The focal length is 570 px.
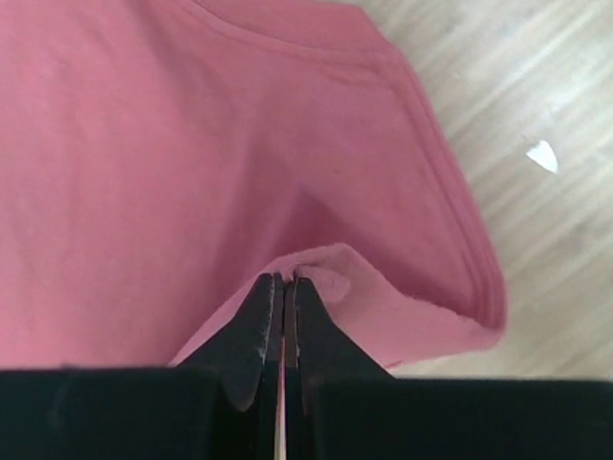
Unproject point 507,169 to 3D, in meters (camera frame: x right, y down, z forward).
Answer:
(0.089, -0.027, 0.253)

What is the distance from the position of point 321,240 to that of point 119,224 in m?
0.103

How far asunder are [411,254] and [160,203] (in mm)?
124

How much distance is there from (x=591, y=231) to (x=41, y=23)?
0.888ft

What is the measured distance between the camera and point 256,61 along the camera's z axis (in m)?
0.254

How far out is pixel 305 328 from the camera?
4.16 inches

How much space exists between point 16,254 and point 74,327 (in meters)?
0.050

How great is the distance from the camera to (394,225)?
0.265 metres

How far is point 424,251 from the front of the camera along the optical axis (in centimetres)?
26.6

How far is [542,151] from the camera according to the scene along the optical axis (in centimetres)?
24.9

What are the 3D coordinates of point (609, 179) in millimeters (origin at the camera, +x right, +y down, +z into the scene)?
(132, -22, 248)

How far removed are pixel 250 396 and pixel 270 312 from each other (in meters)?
0.043

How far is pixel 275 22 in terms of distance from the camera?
0.812ft

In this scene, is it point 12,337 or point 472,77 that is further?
point 12,337

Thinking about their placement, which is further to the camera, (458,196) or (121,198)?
(121,198)

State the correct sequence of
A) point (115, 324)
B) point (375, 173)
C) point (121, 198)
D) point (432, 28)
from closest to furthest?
1. point (432, 28)
2. point (375, 173)
3. point (121, 198)
4. point (115, 324)

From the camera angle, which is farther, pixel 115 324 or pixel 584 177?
pixel 115 324

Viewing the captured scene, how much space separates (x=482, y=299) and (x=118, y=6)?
0.217 m

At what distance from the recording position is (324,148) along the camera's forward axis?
0.854ft

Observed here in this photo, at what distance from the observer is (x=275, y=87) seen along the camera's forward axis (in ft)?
0.838

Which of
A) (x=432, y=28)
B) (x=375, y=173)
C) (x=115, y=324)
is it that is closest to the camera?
(x=432, y=28)

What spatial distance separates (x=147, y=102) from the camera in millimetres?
265

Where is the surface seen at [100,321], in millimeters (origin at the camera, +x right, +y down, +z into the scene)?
(-111, 49, 304)
